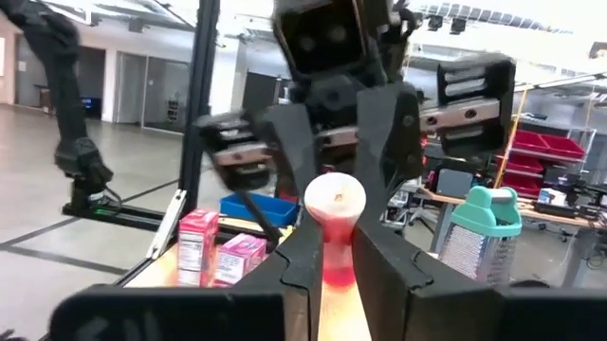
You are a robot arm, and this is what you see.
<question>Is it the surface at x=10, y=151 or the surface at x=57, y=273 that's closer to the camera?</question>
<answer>surface at x=57, y=273</answer>
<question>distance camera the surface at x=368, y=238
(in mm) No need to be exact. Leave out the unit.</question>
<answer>83</answer>
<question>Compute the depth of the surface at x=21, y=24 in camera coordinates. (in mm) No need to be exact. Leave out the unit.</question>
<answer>588</answer>
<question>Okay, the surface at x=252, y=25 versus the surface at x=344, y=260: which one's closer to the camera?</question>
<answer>surface at x=344, y=260</answer>
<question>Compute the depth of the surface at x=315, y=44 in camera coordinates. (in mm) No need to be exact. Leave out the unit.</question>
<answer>176</answer>
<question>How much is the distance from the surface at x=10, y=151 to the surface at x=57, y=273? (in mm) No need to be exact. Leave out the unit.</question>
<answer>3342</answer>
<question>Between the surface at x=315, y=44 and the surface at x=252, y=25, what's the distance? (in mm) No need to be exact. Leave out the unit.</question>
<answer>5199</answer>
